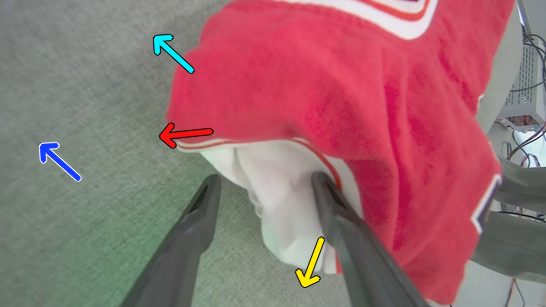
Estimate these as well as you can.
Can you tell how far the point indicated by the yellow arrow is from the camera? 5.7 inches
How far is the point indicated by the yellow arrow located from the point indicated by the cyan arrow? 6.2 inches
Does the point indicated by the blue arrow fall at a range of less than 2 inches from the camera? nope
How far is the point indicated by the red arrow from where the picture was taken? 3.9 inches
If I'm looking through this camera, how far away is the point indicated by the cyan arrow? 3.8 inches
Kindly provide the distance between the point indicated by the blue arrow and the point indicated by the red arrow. 1.7 inches
